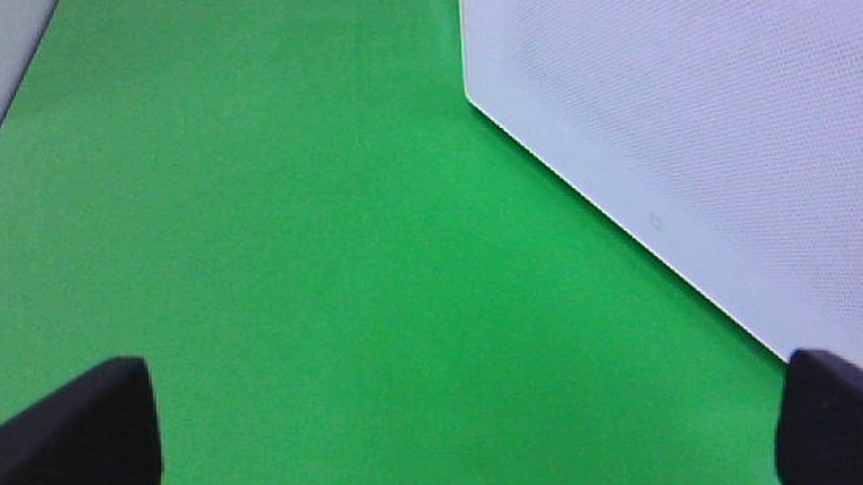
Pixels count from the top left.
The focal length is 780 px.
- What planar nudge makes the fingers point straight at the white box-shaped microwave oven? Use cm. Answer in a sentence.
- Correction is 11.2 centimetres to the right and 1.9 centimetres up.
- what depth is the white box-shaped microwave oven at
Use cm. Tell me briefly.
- Maybe 32.6 centimetres.
